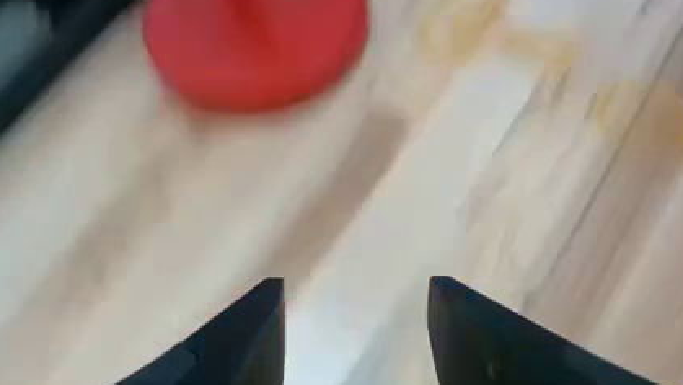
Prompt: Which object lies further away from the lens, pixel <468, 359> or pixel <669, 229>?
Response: Pixel <669, 229>.

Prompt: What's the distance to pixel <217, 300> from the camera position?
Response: 27.4 centimeters.

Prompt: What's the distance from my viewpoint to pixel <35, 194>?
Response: 31.2 centimeters.

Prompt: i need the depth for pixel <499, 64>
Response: 32.3 centimeters.

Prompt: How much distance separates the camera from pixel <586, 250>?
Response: 27.0 centimeters.

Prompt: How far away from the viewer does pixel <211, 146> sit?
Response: 31.5 centimeters.

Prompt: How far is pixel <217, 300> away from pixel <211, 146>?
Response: 9.6 centimeters.

